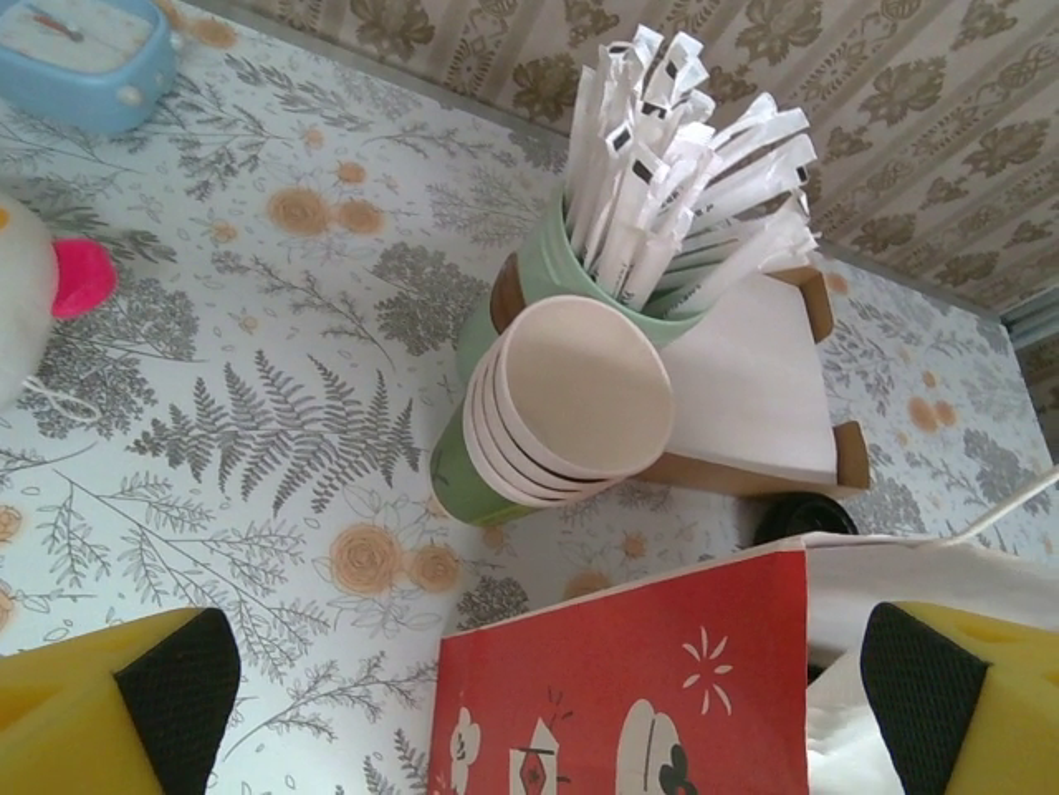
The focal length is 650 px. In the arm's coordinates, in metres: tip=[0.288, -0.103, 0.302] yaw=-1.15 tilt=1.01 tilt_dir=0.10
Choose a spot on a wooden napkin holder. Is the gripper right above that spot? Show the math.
Wooden napkin holder: pixel (761, 381)
Where the gripper would land: (295, 705)
Gap right in the picture ≈ 0.307 m
Gap up in the picture ≈ 0.230 m
Picture right, in the arm's axes = (cos(yaw), sin(yaw)) = (cos(-1.15), sin(-1.15)) = (0.408, -0.913)
Picture up, in the arm's axes = (-sin(yaw), cos(yaw)) = (0.913, 0.408)
Move = gap right × picture right + gap up × picture up = 0.307 × (0.408, -0.913) + 0.230 × (0.913, 0.408) = (0.335, -0.186) m
Target = tip + move = (0.288, -0.103) + (0.335, -0.186) = (0.623, -0.289) m
Distance to move = √(0.335² + (-0.186)²) = 0.383 m
Lined up (within 0.02 m)? 0.383 ≥ 0.02, so no
